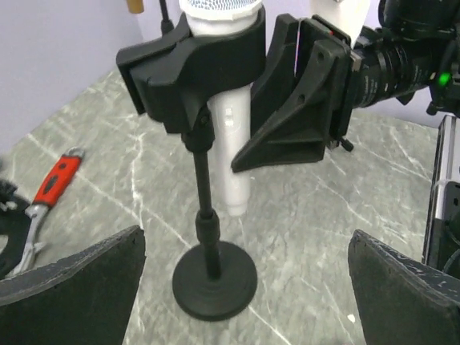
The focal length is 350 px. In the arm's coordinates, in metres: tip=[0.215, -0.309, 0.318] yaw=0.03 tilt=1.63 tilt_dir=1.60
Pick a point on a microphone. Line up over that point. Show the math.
Microphone: pixel (217, 18)
Going straight down, the gripper lands: below the picture
Offset right in the picture ~ -0.018 m
Offset up in the picture ~ 0.119 m
Picture right, in the arm's axes = (cos(yaw), sin(yaw)) = (cos(0.03), sin(0.03)) = (1.000, 0.030)
Picture up, in the arm's axes = (-sin(yaw), cos(yaw)) = (-0.030, 1.000)
Move = offset right * picture right + offset up * picture up = -0.018 * (1.000, 0.030) + 0.119 * (-0.030, 1.000) = (-0.022, 0.118) m
Target = tip + move = (0.215, -0.309) + (-0.022, 0.118) = (0.193, -0.191) m
Length of the move = sqrt((-0.022)**2 + 0.118**2) = 0.120 m
Already lined up (within 0.02 m)? 0.120 >= 0.02, so no
